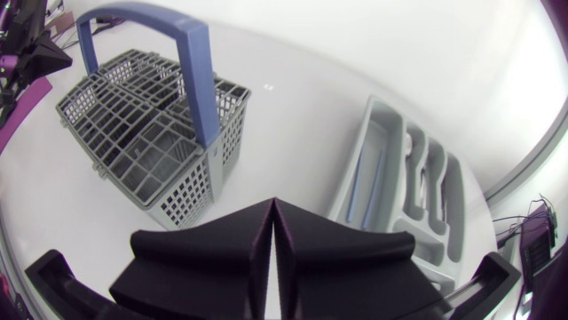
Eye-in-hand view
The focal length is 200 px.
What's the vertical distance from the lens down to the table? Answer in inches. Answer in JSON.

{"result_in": 9.4}

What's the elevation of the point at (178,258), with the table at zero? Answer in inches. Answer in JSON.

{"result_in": 7.5}

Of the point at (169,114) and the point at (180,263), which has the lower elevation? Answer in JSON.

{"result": "point at (169,114)"}

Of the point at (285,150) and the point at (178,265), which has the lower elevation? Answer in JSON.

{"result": "point at (285,150)"}

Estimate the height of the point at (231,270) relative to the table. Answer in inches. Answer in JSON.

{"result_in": 7.6}

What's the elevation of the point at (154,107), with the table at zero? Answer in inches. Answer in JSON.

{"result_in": 4.8}

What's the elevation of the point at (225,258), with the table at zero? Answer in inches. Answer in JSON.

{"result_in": 7.7}

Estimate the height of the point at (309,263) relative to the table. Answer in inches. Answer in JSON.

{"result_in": 7.7}

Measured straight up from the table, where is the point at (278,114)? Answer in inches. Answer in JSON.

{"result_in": 0.0}

